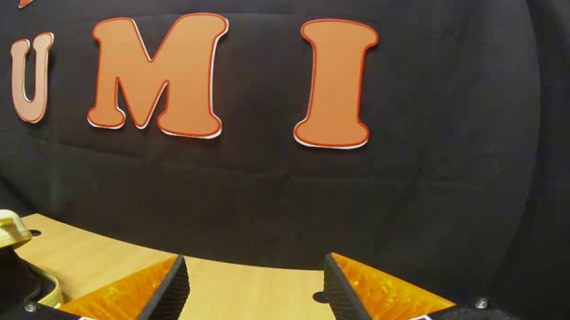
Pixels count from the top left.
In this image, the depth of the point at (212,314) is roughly 0.506 m.
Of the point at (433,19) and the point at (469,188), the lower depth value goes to the point at (433,19).
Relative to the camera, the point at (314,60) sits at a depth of 0.545 m.
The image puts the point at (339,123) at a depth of 0.574 m.
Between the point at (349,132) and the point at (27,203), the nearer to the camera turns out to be the point at (349,132).
